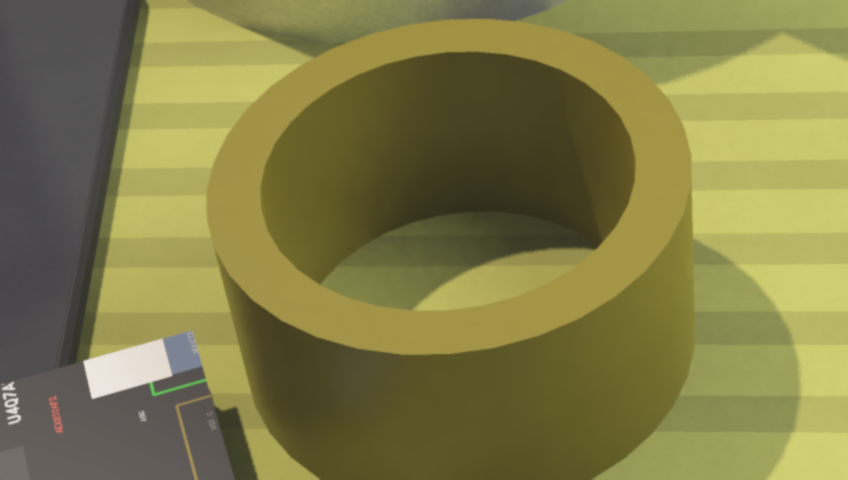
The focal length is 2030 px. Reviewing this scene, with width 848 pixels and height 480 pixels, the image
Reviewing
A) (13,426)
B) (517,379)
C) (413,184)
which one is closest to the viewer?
(517,379)

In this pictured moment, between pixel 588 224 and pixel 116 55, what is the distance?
13.5 cm

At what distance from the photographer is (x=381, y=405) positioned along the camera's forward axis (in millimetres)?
388

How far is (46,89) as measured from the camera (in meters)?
0.505

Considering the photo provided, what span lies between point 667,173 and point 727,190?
0.067m

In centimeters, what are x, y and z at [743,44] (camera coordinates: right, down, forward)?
(7.9, -4.8, 50.1)

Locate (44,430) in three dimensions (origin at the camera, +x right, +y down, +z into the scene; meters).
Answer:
(-0.077, 0.039, 0.411)

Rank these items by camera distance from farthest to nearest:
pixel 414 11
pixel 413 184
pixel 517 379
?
pixel 414 11, pixel 413 184, pixel 517 379

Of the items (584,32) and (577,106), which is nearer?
(577,106)

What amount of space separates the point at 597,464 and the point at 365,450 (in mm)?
47

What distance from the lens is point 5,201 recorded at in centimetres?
47.8

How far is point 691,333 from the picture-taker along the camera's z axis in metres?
0.425

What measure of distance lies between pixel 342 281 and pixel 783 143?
10.9 centimetres

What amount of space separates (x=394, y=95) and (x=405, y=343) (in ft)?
0.270

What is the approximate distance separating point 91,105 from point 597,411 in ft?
0.549

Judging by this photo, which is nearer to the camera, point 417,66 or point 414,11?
point 417,66

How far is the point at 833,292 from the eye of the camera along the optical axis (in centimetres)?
44.0

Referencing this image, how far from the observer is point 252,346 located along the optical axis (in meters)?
0.407

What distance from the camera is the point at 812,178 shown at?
0.465 m

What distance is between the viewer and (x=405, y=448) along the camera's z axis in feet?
1.299

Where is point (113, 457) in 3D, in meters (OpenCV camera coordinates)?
(-0.062, 0.043, 0.404)

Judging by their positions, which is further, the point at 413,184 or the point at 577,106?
the point at 413,184

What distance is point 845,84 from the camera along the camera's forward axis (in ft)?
1.598
